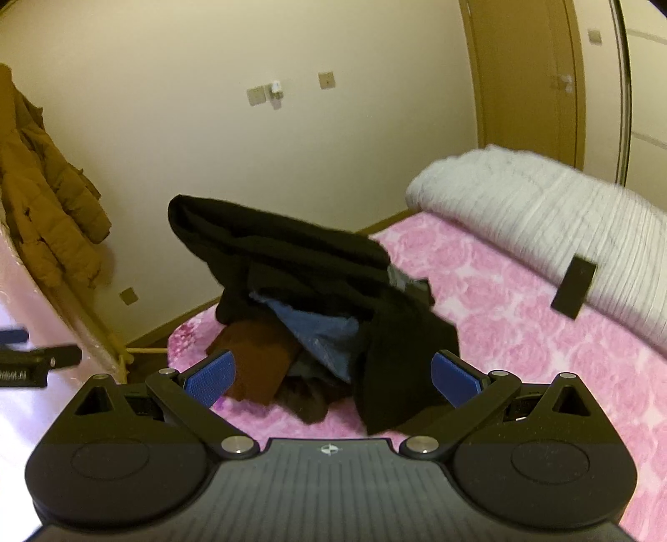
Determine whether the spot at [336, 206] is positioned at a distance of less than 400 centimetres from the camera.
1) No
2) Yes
2)
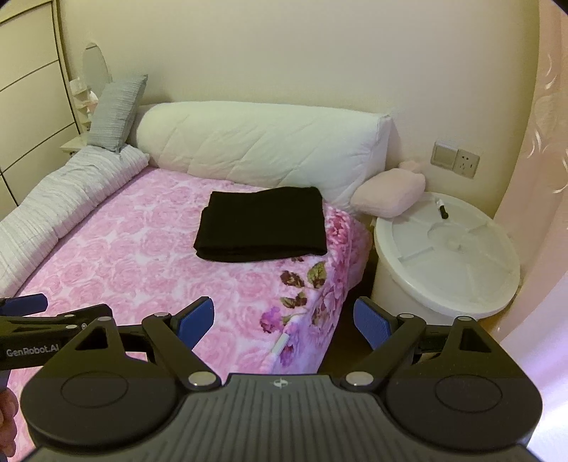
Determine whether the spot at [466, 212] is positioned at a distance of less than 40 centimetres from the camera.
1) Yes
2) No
2)
